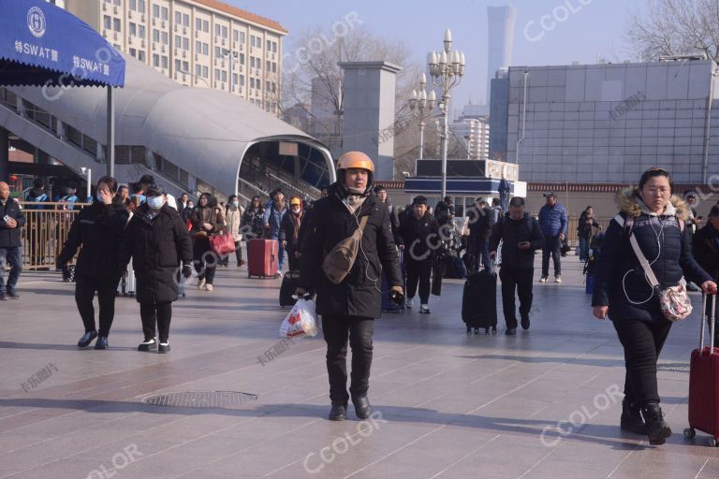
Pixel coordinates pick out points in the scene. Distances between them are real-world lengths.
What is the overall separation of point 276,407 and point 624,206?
2.88 meters

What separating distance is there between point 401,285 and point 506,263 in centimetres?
503

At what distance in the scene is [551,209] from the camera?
19469 millimetres

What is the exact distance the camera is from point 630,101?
177 feet

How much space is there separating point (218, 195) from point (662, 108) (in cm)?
2668

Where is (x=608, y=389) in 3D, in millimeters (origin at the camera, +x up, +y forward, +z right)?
(-1264, 8031, 2091)

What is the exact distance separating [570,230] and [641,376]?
37087mm

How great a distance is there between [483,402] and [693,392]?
169 centimetres

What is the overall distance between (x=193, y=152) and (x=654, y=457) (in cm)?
3773

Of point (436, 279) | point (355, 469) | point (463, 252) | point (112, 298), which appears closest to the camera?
point (355, 469)

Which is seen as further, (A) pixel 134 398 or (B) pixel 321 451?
(A) pixel 134 398

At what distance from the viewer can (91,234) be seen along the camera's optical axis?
960cm

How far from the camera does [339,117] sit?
72.1 meters

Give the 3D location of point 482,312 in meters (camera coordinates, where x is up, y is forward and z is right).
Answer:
(-0.88, 11.55, 1.49)

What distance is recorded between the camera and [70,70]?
13781 millimetres

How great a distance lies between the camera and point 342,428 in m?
6.41

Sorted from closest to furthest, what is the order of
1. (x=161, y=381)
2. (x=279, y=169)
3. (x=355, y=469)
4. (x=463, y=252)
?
(x=355, y=469) → (x=161, y=381) → (x=463, y=252) → (x=279, y=169)

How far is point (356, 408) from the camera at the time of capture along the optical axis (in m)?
6.73

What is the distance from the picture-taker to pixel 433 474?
17.5ft

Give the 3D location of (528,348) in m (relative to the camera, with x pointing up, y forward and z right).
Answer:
(-1.19, 10.45, 1.85)

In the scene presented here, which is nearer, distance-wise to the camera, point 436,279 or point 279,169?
point 436,279

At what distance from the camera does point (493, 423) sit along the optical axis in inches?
262

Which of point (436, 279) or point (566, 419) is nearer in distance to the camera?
point (566, 419)
